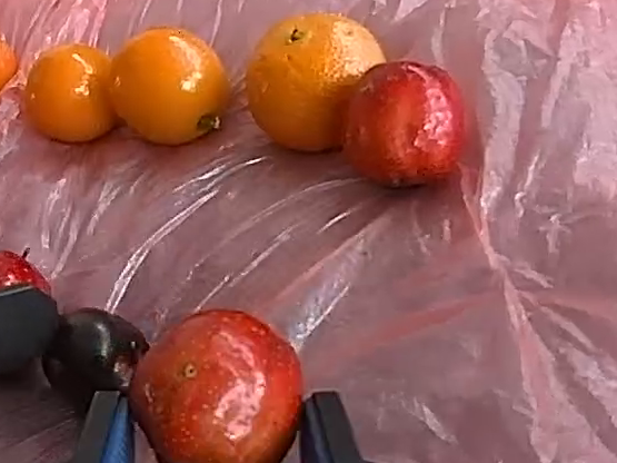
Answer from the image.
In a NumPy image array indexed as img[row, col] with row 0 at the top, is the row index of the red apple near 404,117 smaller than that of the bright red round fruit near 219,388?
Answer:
yes
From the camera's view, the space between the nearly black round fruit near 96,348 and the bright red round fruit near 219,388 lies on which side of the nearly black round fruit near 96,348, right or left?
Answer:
right
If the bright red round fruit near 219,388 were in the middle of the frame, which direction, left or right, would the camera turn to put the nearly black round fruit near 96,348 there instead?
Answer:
left
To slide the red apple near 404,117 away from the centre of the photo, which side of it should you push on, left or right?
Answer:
left
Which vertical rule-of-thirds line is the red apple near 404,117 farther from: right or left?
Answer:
left
